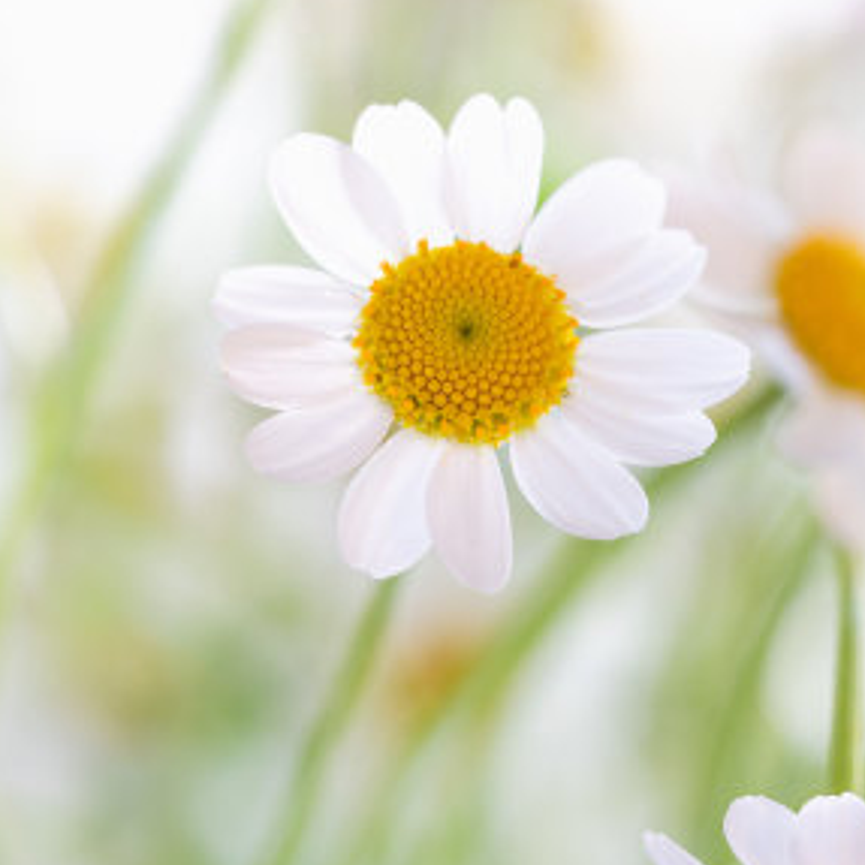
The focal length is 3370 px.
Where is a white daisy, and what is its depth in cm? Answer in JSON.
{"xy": [468, 336], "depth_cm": 13.6}
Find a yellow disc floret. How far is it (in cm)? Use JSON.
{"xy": [465, 342], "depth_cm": 13.6}
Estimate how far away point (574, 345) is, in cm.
14.0
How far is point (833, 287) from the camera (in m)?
0.173
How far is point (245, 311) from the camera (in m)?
0.134
